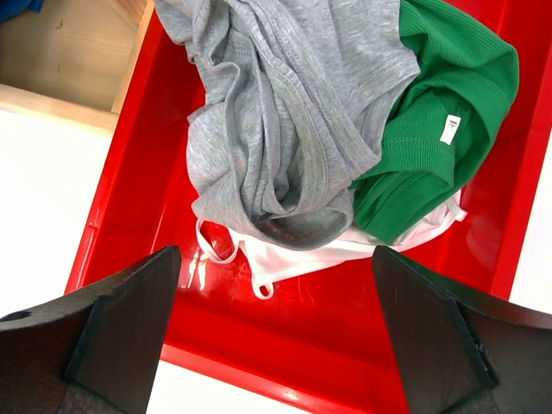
Facing the lens head-on, would the small tag at (453, 121) be off to your right or left?
A) right
B) left
-> B)
Suppose the picture is rotated 180 degrees. Which side of the gripper would the small tag at (453, 121) then be on, left or right?
A) right
B) left
-> B)
